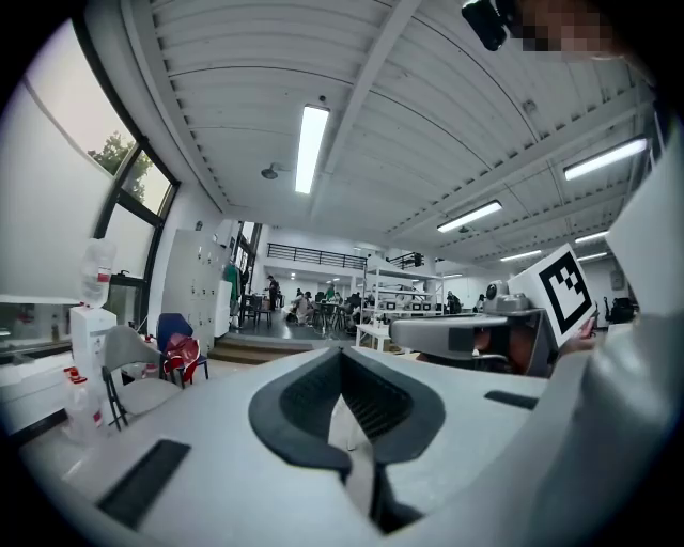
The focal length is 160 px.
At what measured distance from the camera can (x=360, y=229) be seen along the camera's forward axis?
12.748ft

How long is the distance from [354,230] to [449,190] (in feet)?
7.30

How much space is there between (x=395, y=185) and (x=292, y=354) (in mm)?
3382

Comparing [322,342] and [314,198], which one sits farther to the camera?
[322,342]

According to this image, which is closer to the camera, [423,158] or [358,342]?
[423,158]

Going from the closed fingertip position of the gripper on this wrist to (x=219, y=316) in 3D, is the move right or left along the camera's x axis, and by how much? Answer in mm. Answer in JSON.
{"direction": "left", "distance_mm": 2146}

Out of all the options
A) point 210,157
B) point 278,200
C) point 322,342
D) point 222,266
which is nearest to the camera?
point 210,157

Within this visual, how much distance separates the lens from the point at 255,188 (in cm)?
245.0

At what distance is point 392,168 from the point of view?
1.92 meters

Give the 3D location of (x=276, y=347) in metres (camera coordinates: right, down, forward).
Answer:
(-1.173, 1.396, 2.688)

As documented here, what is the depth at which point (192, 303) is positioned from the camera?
1641 mm

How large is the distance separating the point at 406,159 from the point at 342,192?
117.4 cm

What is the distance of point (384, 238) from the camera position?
4073mm

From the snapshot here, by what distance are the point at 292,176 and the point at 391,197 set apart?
1.66 metres

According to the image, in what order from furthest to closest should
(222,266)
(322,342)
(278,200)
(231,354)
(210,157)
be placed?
(322,342) > (278,200) > (222,266) > (231,354) > (210,157)

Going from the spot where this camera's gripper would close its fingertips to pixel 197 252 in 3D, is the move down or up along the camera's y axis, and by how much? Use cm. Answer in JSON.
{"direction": "up", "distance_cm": 29.7}

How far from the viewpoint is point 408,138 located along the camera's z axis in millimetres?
1415

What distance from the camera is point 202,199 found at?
2.07 meters

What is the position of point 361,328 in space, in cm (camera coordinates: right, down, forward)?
(36.0, 96.3, 263.2)

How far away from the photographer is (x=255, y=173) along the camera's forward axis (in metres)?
2.08

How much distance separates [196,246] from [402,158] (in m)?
2.86

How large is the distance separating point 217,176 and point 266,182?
86.3 cm

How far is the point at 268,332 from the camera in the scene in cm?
335.5

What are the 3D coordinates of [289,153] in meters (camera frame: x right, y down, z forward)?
(-0.651, -1.508, 1.734)

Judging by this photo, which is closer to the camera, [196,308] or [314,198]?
[196,308]

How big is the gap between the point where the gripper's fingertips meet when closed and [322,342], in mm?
3481

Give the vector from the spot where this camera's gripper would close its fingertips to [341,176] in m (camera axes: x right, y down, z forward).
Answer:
(0.008, -1.467, 2.090)
